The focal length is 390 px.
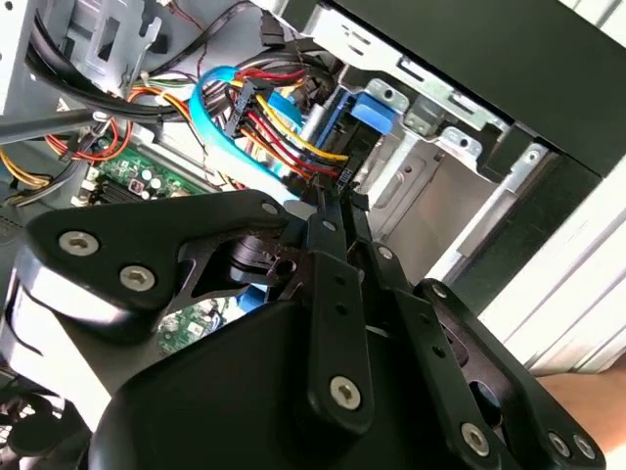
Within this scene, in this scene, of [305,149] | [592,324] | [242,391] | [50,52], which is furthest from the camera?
[592,324]

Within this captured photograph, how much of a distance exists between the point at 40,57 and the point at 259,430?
225mm

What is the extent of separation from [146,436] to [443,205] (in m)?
0.222

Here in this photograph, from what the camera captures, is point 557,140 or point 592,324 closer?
point 557,140

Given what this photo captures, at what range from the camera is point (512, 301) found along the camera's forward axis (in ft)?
1.169

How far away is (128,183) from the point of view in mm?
328

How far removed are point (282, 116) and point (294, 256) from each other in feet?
0.350

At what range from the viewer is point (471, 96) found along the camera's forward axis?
0.140 m

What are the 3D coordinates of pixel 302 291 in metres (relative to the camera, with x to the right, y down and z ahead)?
(-0.002, 0.014, 0.092)

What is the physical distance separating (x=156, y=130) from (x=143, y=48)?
0.271ft

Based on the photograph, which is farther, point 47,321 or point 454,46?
point 454,46

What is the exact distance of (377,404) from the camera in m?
0.074

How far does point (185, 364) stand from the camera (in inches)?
2.55

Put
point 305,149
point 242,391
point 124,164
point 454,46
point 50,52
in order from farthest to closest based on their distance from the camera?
point 124,164 > point 50,52 > point 305,149 > point 454,46 > point 242,391

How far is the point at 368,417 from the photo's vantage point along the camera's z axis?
6.3 cm

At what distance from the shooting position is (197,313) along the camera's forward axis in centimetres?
37.3

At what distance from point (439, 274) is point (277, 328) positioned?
0.107 meters

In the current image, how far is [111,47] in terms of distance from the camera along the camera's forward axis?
0.247 meters

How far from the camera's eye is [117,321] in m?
0.067

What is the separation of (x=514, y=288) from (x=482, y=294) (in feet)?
0.727

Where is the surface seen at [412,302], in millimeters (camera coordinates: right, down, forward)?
(26, 18, 100)

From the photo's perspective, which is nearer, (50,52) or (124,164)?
(50,52)

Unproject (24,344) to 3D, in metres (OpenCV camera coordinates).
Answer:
(-0.057, 0.022, 0.076)
